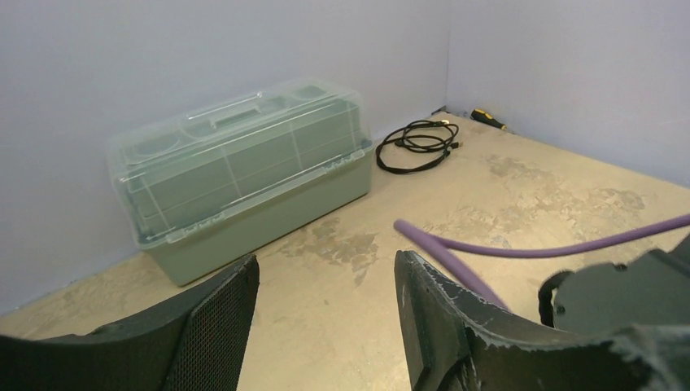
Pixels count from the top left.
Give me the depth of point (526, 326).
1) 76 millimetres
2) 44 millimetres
1) 76 millimetres
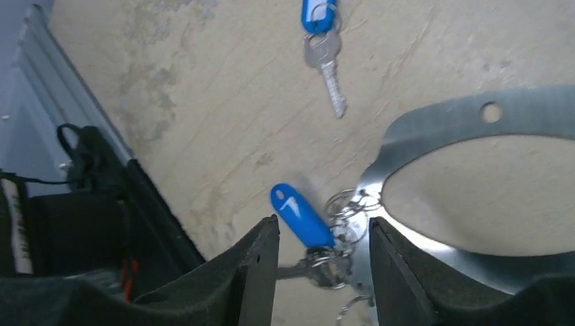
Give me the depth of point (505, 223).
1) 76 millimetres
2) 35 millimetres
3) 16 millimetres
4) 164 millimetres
4) 164 millimetres
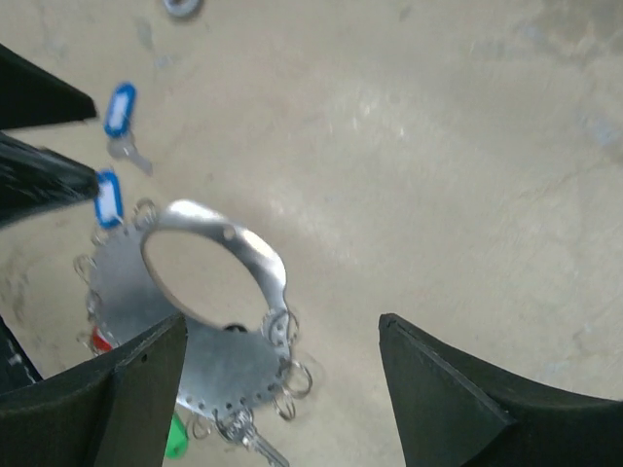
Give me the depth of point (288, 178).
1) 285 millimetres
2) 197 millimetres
1) 285 millimetres
